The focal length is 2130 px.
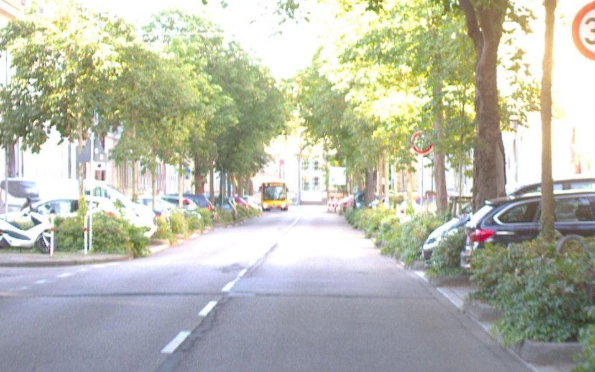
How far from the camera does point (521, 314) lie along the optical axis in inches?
838

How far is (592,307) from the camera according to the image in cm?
1925

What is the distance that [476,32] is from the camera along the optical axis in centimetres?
4290

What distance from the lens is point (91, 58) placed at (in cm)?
5370

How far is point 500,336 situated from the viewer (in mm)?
23737
